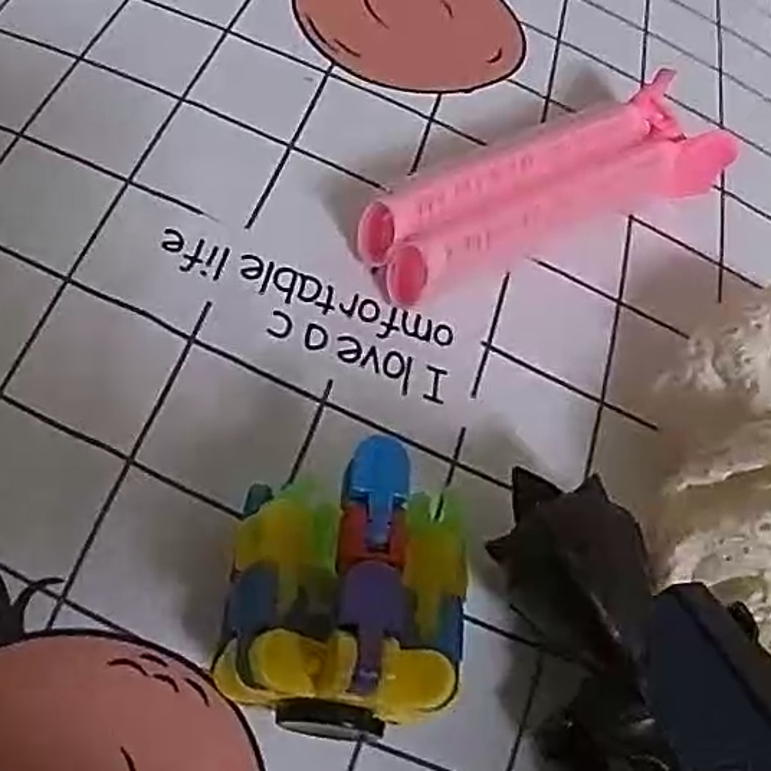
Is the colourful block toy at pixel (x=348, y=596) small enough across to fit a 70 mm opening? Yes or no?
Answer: Yes.
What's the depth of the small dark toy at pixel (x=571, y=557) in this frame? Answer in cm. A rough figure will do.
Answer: 14 cm.
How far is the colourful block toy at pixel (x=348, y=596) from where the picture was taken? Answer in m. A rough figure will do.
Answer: 0.12 m.
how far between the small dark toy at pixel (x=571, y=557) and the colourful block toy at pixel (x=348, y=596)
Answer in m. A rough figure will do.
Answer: 0.04 m.
